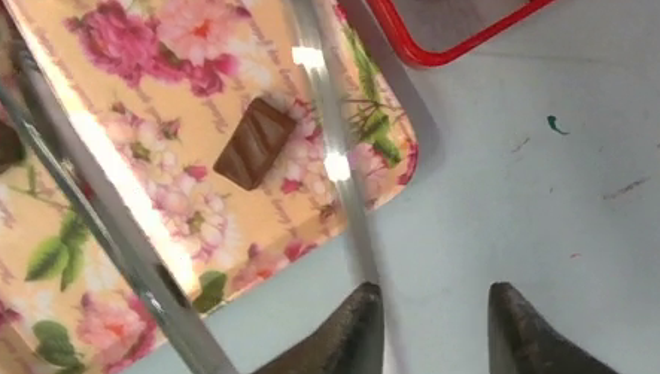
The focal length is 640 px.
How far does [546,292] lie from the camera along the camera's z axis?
0.296 meters

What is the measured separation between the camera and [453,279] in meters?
0.299

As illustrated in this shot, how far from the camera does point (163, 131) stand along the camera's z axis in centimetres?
29.5

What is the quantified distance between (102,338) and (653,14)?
29.3 cm

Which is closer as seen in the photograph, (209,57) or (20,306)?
(209,57)

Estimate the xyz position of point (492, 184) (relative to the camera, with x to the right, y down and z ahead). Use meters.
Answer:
(0.076, -0.001, 0.291)

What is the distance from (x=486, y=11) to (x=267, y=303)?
0.165m

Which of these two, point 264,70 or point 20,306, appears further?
point 20,306

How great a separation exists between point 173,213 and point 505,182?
151 millimetres

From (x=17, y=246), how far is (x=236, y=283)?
3.88 inches

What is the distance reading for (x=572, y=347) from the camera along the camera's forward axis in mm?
97

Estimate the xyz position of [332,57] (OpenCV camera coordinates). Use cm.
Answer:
(0.3, -5.6, 28.6)

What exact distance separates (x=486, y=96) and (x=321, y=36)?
0.077m

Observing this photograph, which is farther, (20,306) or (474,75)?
(20,306)

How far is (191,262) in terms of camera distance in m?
0.304

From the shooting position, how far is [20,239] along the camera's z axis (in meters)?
0.308

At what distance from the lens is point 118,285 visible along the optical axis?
0.308 m

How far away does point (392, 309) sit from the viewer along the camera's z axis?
0.996 feet

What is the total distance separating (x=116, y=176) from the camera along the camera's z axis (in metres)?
0.299

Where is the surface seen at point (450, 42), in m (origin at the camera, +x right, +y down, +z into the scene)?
(0.051, -0.061, 0.268)

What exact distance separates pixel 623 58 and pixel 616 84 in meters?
0.012
